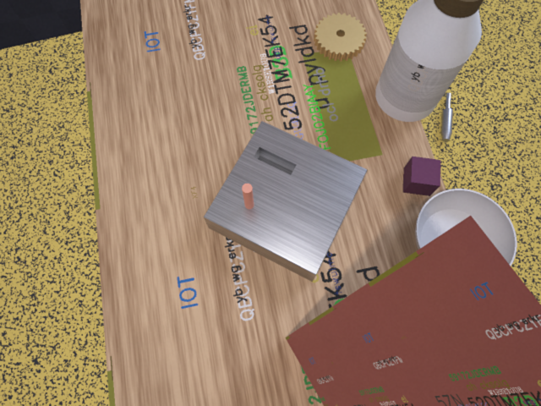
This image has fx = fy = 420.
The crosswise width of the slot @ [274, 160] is 10 millimetres.
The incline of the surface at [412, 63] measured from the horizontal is 90°.
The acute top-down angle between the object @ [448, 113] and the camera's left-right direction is 79°.
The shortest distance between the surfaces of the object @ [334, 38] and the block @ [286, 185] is 100 millimetres.
